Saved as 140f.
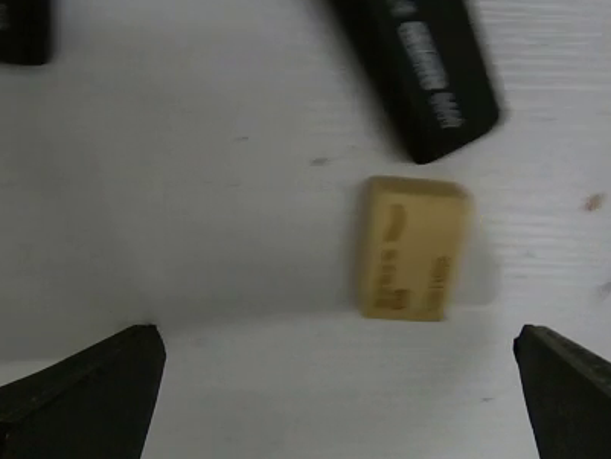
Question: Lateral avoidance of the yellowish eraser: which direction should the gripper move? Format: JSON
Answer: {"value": "left"}

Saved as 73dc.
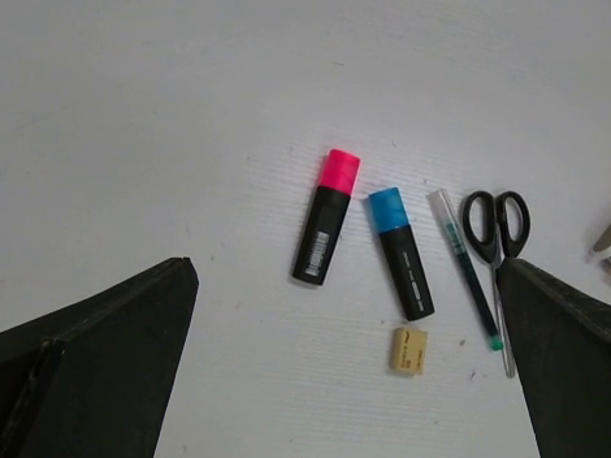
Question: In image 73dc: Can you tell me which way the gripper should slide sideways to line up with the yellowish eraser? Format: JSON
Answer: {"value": "right"}

